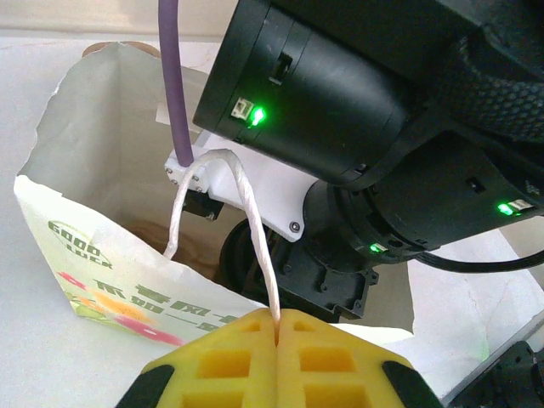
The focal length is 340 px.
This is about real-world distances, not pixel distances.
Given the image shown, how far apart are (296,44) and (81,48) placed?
0.582 meters

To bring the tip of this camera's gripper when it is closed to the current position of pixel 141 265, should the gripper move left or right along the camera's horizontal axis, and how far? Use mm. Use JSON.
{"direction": "left", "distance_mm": 62}

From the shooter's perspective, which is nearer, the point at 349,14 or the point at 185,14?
the point at 349,14

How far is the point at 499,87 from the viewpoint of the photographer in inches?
2.91

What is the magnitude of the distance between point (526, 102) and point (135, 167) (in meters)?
0.297

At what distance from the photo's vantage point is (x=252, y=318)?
8.4 cm

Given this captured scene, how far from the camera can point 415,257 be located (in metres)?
0.157

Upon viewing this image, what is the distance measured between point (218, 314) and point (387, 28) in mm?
157

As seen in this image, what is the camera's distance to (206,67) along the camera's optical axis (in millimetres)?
608

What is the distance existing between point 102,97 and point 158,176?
0.356 ft

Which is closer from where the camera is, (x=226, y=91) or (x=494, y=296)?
(x=226, y=91)

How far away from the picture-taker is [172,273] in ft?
0.508

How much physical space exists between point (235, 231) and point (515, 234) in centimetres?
72.2

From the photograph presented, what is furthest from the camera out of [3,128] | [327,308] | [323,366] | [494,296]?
[494,296]

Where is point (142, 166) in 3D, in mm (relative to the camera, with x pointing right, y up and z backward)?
(-119, 34, -306)

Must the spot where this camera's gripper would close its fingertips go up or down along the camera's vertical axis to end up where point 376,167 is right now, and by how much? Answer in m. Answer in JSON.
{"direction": "up", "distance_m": 0.046}

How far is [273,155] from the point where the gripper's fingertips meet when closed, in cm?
5.1

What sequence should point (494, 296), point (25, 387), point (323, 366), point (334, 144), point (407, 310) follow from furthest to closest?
point (494, 296) > point (25, 387) > point (407, 310) > point (334, 144) > point (323, 366)

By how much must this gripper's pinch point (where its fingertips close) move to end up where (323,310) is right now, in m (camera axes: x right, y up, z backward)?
(0.025, -0.022, -0.083)

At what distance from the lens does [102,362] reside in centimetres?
33.6

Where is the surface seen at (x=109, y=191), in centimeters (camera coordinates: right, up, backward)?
(-14.8, 1.1, -30.2)

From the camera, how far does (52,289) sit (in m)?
0.351

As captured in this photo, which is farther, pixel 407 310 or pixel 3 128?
pixel 3 128

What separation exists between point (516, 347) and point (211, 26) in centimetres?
79.2

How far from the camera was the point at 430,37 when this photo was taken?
76 millimetres

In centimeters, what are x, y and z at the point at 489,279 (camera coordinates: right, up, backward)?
(39.4, -13.8, -60.3)

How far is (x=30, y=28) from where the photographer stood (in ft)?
1.721
